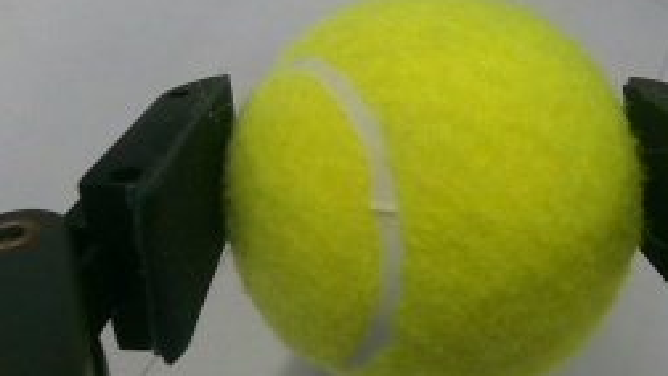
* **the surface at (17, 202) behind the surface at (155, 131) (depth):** 8 cm
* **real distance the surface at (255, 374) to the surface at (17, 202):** 9 cm
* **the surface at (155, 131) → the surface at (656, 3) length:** 20 cm
